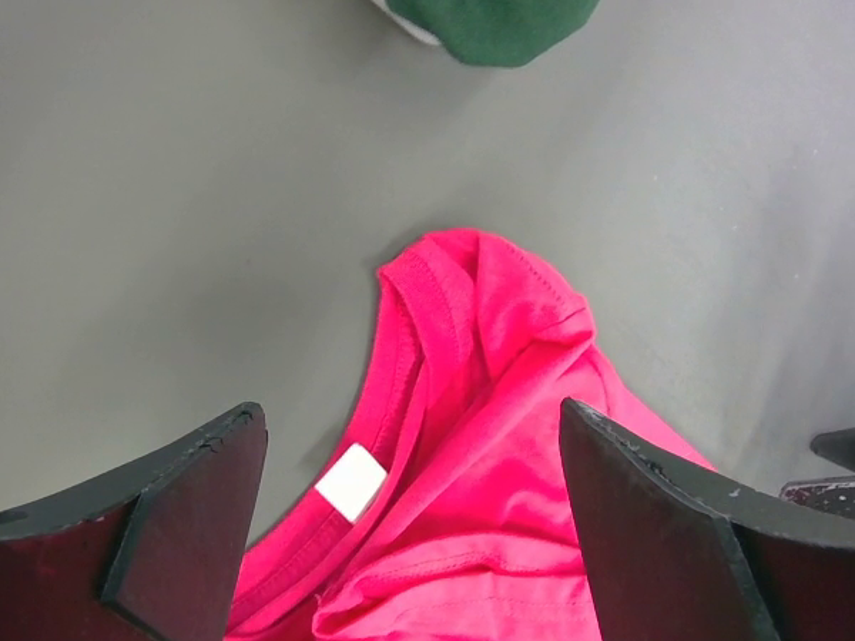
forward end effector travel left to the green cloth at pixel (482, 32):
0.11 meters
the red t-shirt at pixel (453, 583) horizontal side vs hand:
right
the green cloth horizontal offset from tool tip:
0.02 meters to the right
